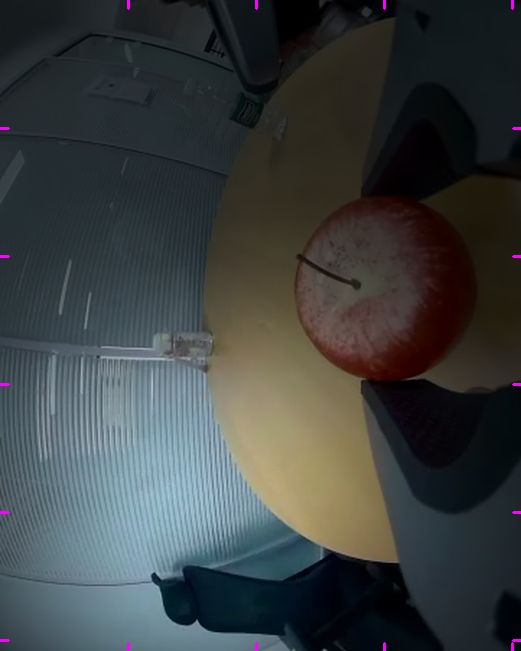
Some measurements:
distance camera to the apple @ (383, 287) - 5.5 centimetres.
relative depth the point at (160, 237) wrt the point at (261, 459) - 51.4 centimetres.
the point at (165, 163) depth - 97.2 centimetres.
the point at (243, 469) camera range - 47.6 centimetres.
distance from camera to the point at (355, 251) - 6.0 centimetres.
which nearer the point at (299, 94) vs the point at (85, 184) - The point at (299, 94).
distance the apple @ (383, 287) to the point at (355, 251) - 1.4 centimetres.
